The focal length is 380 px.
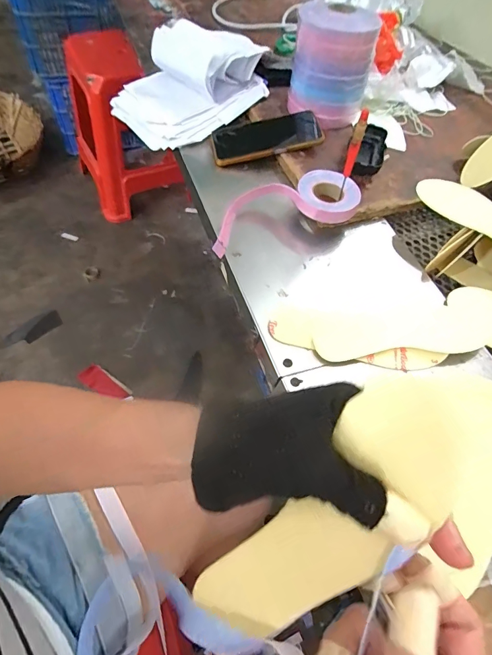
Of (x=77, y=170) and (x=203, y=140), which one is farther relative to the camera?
(x=77, y=170)

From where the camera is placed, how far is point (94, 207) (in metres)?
1.472

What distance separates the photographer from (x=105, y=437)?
23.4cm

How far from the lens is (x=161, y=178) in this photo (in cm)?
141.6

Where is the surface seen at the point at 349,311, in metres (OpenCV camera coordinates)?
(0.119, -0.019, 0.440)

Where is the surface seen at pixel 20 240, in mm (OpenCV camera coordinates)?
(-817, -316, 1379)

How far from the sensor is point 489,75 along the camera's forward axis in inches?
29.93

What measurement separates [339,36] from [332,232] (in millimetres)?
265

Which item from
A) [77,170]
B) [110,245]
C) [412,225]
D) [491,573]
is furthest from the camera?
[77,170]

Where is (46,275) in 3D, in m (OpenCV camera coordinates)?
(-0.676, -0.178, 1.292)

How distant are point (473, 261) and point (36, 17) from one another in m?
1.579

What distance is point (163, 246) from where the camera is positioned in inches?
55.00

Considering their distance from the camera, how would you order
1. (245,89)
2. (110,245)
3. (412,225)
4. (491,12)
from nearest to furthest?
(412,225) < (245,89) < (491,12) < (110,245)

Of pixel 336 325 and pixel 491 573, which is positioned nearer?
pixel 491 573

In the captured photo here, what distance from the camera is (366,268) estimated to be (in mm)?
481

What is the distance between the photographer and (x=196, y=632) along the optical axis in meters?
0.222

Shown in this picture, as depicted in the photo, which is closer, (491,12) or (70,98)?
(491,12)

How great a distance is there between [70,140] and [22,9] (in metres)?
0.462

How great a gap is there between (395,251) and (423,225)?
0.097 meters

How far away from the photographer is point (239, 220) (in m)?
0.503

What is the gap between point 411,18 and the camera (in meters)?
0.752

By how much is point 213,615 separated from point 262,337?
0.844ft

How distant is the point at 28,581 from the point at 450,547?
370 mm
